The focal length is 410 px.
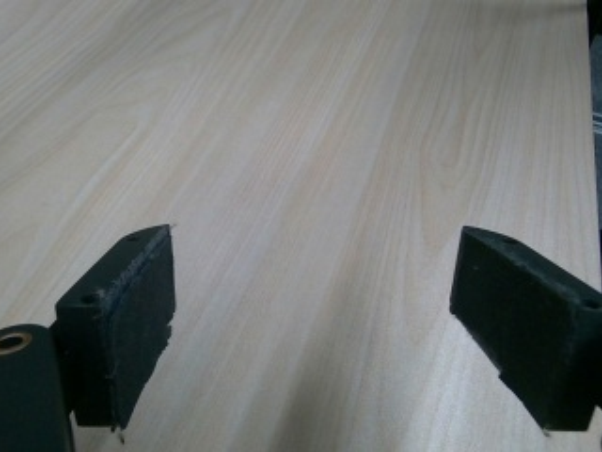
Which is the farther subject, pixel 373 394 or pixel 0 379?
pixel 373 394

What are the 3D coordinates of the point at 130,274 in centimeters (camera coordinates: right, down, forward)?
(-3.2, 0.9, 7.5)

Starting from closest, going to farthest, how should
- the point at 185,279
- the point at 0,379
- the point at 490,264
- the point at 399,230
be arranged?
the point at 0,379 < the point at 490,264 < the point at 185,279 < the point at 399,230

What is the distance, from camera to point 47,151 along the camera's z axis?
201 mm

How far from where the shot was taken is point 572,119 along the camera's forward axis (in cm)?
23.6

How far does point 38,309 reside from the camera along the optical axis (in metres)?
0.155

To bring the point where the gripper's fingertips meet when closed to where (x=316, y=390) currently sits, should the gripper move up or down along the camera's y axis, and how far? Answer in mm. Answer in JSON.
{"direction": "down", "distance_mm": 51}

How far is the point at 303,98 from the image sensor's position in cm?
23.4

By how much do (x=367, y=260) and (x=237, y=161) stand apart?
8.1 centimetres

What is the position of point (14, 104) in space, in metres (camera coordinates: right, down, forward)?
(-0.161, -0.068, 0.219)

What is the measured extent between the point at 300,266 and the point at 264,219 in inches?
1.12

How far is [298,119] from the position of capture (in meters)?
0.223

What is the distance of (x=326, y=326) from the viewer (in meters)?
0.160

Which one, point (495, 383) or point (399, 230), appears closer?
point (495, 383)

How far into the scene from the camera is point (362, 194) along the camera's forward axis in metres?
0.197

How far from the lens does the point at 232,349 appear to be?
0.152 meters

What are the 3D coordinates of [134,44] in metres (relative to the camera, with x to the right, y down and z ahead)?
(-0.107, -0.116, 0.255)

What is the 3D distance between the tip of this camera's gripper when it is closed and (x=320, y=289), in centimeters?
5.8

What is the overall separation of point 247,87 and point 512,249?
18.8cm

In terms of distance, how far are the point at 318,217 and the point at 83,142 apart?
5.07 inches

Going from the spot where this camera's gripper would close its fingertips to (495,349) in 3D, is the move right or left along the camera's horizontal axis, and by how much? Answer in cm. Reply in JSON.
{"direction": "right", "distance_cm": 3.8}

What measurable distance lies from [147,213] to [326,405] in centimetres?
11.2

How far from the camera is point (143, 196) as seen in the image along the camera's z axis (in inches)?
7.43

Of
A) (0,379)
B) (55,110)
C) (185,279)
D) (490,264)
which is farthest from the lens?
(55,110)

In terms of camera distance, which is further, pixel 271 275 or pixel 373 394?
pixel 271 275

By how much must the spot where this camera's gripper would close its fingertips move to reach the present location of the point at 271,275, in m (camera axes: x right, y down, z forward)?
(-0.016, 0.013, 0.056)

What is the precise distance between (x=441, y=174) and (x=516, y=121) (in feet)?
0.211
